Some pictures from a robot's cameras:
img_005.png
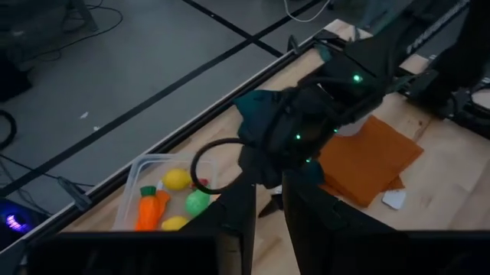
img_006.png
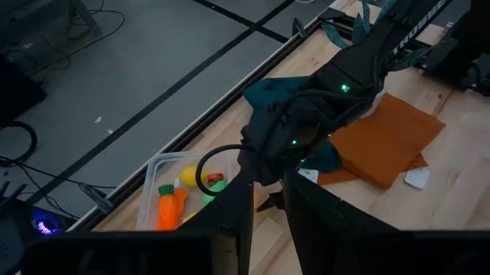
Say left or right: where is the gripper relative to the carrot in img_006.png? right
